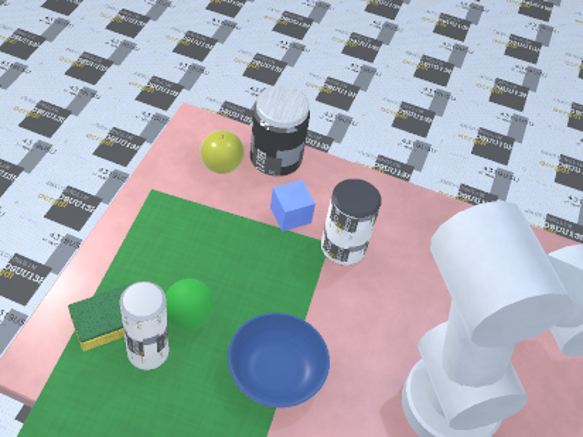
| pixel (87,304) range from camera | 96 centimeters |
| the bowl at (278,359) range from camera | 97 centimeters |
| the jar at (279,130) range from camera | 108 centimeters |
| pixel (440,330) range from camera | 88 centimeters |
| the sponge at (98,318) range from camera | 95 centimeters |
| the can at (145,324) range from camera | 85 centimeters |
| pixel (212,327) z-depth | 100 centimeters |
| measured depth of pixel (183,290) | 95 centimeters |
